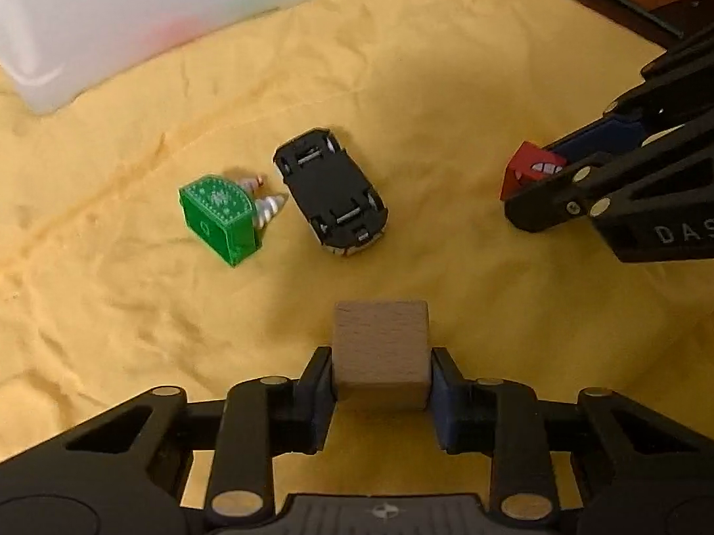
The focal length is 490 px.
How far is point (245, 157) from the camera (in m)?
0.221
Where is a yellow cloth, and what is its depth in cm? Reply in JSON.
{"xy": [36, 281], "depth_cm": 18.7}
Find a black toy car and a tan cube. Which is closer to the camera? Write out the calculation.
Black toy car: at (342, 207), depth: about 18.5 cm
Tan cube: at (382, 352), depth: about 12.8 cm
Depths: 12.8 < 18.5
Closer to the camera: tan cube
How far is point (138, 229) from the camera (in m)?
0.200
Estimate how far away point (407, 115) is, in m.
0.227
